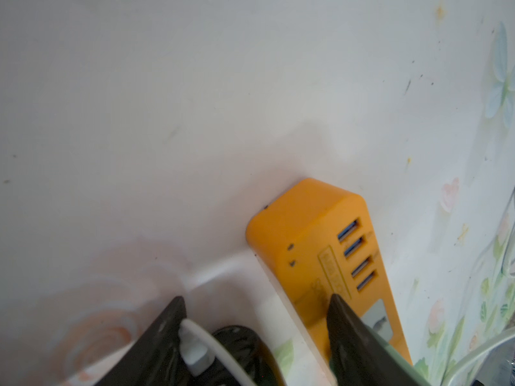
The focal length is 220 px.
In order to align with the white plug located at (197,355), should the arm translate left or right?

Left, as far as I can tell.

For the gripper to line up with the white plug located at (197,355), what vertical move in the gripper's own frame is needed? I need it in mm.

Offset is 13 millimetres down.

